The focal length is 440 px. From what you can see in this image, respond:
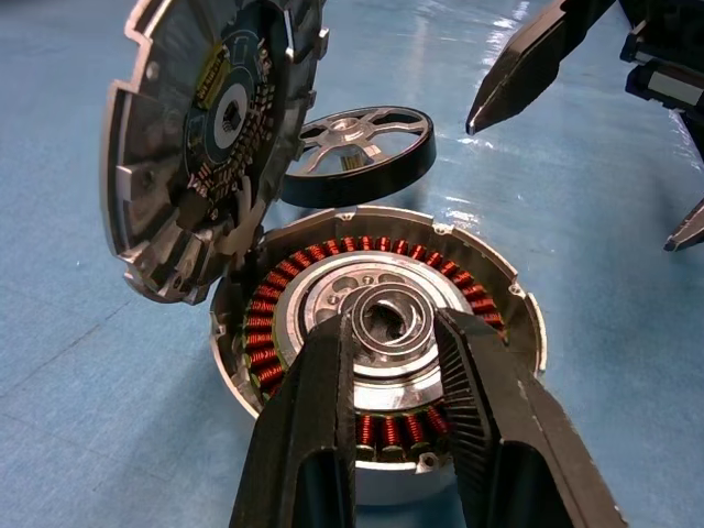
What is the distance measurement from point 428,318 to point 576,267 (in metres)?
0.101

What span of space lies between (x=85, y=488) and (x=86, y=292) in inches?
2.97

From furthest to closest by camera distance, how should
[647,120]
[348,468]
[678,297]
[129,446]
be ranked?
[647,120] → [678,297] → [129,446] → [348,468]

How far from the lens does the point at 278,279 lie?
0.136 meters

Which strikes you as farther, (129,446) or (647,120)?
(647,120)

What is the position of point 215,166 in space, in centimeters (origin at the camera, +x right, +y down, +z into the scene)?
(-3.2, -2.4, 10.2)

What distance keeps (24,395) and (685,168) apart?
0.347 m

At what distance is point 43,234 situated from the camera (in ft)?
0.602

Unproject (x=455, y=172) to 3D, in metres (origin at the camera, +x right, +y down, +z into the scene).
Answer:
(0.057, -0.054, 0.239)

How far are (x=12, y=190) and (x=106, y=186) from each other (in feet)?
0.598

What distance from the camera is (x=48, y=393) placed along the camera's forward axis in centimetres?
13.3

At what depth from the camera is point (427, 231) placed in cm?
15.2

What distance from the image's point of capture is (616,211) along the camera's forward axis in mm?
222

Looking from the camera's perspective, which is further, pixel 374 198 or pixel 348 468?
pixel 374 198

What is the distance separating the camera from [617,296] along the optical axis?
17.9 cm

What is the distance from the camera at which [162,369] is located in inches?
5.60

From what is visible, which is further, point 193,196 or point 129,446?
point 129,446

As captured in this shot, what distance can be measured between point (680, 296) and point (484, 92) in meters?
0.123

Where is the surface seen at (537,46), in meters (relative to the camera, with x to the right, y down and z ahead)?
(0.062, -0.076, 0.144)

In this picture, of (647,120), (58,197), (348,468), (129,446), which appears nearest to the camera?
(348,468)

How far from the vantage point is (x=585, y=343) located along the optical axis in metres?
0.161

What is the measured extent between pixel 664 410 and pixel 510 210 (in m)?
0.109

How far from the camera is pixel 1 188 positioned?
0.675 feet
